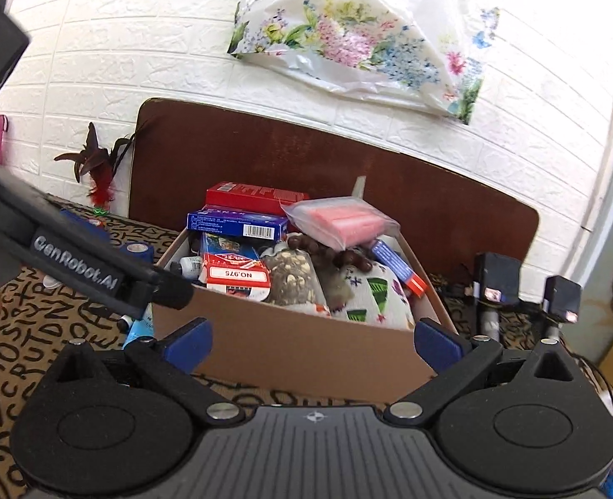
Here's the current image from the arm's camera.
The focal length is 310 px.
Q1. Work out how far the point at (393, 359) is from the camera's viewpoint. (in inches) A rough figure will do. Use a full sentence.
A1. The z-distance from the camera to the point at (393, 359) is 11 inches.

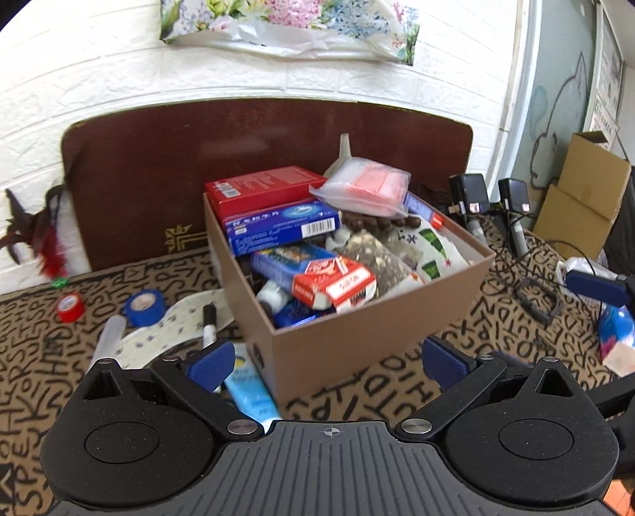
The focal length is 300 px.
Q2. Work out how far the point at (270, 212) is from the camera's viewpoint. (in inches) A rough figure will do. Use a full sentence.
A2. The z-distance from the camera to the point at (270, 212) is 12 inches.

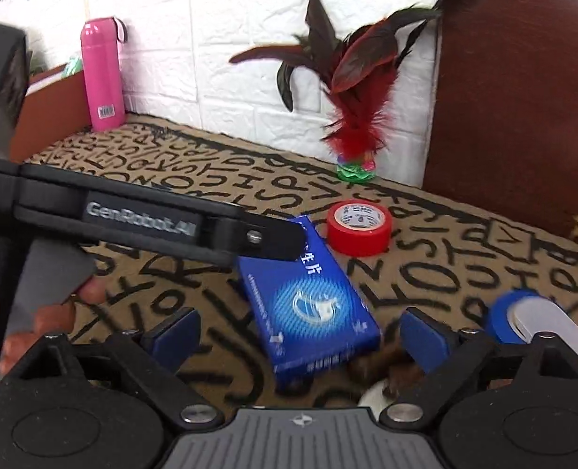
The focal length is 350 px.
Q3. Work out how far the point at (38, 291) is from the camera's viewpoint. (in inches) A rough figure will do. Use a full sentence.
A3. The z-distance from the camera to the point at (38, 291) is 5 inches.

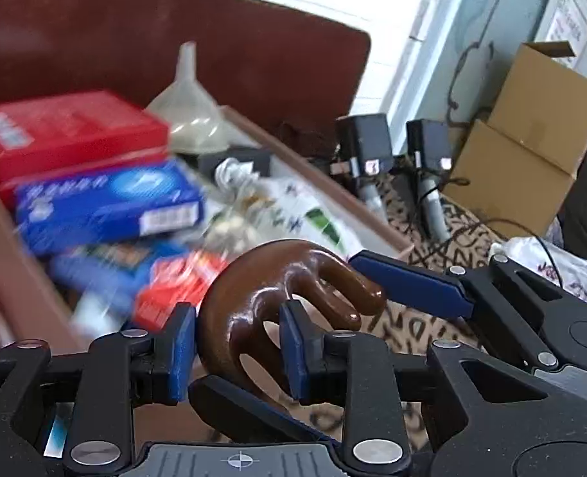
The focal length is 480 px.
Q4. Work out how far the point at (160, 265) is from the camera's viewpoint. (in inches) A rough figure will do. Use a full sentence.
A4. The z-distance from the camera to the point at (160, 265) is 11 inches.

